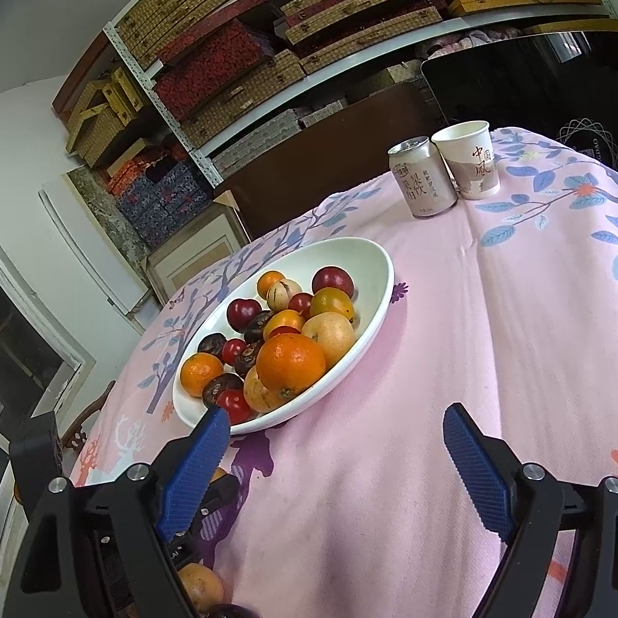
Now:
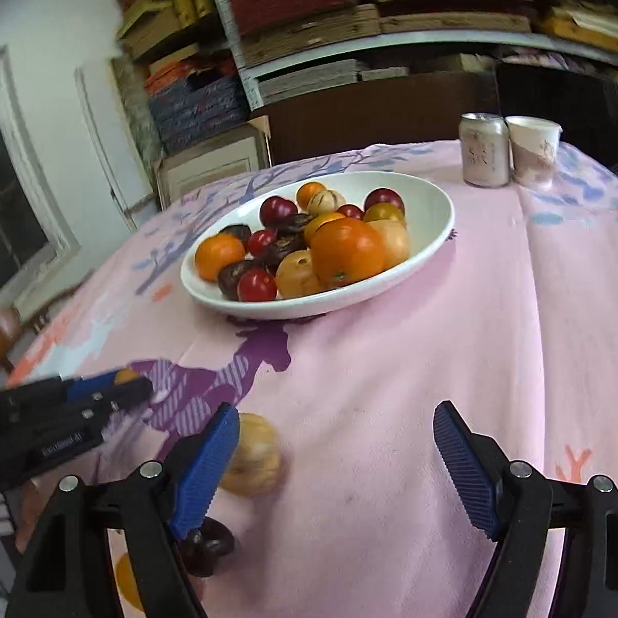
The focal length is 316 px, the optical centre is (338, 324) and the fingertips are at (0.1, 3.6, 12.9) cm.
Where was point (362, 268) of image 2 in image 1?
[303, 380]
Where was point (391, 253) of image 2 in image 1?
[333, 349]
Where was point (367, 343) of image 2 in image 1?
[329, 439]
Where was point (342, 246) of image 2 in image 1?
[279, 364]
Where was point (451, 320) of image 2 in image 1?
[404, 397]
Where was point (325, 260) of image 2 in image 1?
[270, 379]
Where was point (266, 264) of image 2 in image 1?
[240, 375]
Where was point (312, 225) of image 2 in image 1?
[267, 328]
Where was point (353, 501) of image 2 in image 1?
[334, 581]
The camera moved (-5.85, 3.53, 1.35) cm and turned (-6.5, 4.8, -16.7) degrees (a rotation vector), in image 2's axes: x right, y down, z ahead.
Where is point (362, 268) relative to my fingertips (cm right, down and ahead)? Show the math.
Same point in image 1: (303, 380)
Lens distortion: small
Without the rotation = (303, 380) rotated by (6.5, -4.8, 16.7) degrees = (267, 328)
Parallax in x = 267 − 362 = -95 px
Pixels from centre = 267 − 338 = -71 px
Depth = (focal length × move right − pixels from centre × move ahead) / parallax = (316 × (-5.85) − (-71) × 1.35) / (-95) = (-1848.6 − (-95.85)) / (-95) = -1752.75 / (-95) = 18.4 cm
Right of the camera = (x − centre x) × depth / focal length = (362 − 338) × 18.4 / 316 = 1.4 cm
Down from the camera = (y − centre y) × depth / focal length = (268 − 324) × 18.4 / 316 = -3.3 cm
Offset = (right, down, depth) − fingertips = (1.4, -3.3, 18.4) − (0.1, 3.6, 12.9) = (1.3, -6.9, 5.5) cm
Between the fingers? no
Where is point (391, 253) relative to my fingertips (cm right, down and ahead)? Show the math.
Same point in image 1: (333, 349)
Lens distortion: small
Without the rotation = (333, 349) rotated by (6.5, -4.8, 16.7) degrees = (305, 307)
Parallax in x = 305 − 391 = -86 px
Pixels from centre = 305 − 338 = -33 px
Depth = (focal length × move right − pixels from centre × move ahead) / parallax = (316 × (-5.85) − (-33) × 1.35) / (-86) = (-1848.6 − (-44.55)) / (-86) = -1804.05 / (-86) = 21.0 cm
Right of the camera = (x − centre x) × depth / focal length = (391 − 338) × 21.0 / 316 = 3.5 cm
Down from the camera = (y − centre y) × depth / focal length = (253 − 324) × 21.0 / 316 = -4.7 cm
Offset = (right, down, depth) − fingertips = (3.5, -4.7, 21.0) − (0.1, 3.6, 12.9) = (3.4, -8.3, 8.1) cm
Between the fingers? no
